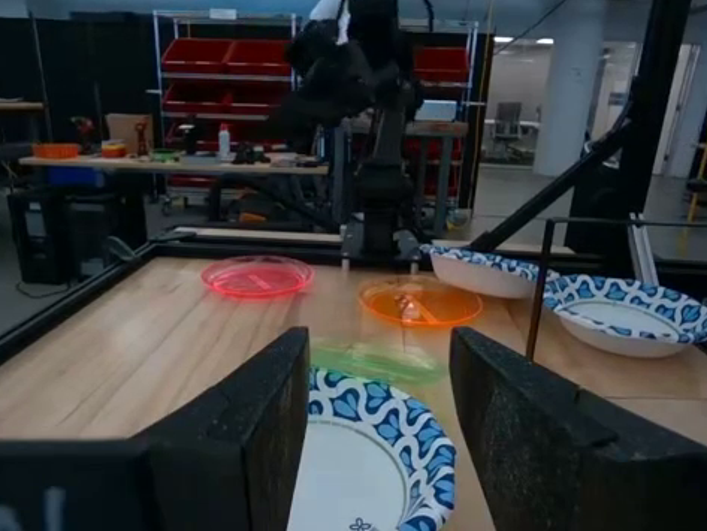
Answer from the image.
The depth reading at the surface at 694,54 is 415.4 cm.
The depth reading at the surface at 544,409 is 6.9 cm.
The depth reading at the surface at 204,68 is 352.7 cm.
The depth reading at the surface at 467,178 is 365.8 cm.
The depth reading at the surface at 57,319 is 53.7 cm.
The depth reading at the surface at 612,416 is 6.6 cm.
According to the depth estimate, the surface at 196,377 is 44.6 cm from the camera.
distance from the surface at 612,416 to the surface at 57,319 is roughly 60.1 cm
